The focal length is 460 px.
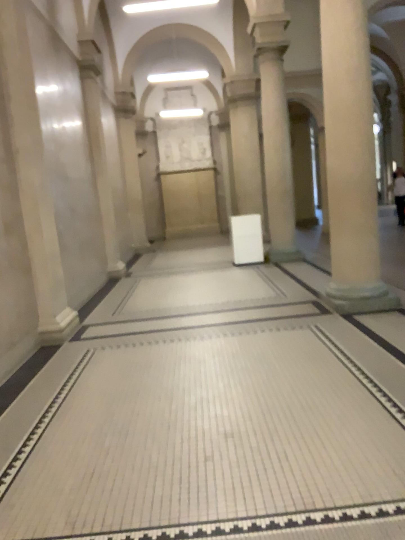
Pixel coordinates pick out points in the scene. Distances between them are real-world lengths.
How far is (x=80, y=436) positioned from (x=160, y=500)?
90cm

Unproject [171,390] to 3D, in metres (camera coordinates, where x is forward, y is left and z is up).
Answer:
(3.49, 0.25, -0.93)

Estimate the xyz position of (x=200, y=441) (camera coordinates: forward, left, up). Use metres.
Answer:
(2.73, 0.02, -1.03)

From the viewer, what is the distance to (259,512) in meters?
2.06

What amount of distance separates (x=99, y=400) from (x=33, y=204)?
8.31 ft

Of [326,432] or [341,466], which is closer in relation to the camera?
[341,466]

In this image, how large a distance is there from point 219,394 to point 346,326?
73.8 inches

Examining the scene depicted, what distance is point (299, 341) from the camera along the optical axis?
4.32m

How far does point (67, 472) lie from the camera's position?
2533mm

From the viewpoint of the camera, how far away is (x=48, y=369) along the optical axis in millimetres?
4207

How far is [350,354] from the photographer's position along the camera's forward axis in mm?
3869

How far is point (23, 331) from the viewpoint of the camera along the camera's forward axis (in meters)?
4.61

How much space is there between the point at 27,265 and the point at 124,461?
2.88 meters

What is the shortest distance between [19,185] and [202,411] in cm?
316

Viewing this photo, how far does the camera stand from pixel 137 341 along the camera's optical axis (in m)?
4.80

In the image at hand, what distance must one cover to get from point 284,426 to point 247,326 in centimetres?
218

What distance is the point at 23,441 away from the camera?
9.60 feet

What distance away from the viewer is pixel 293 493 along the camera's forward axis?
2.17 m

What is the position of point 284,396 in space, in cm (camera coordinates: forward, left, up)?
(320, -57, -90)
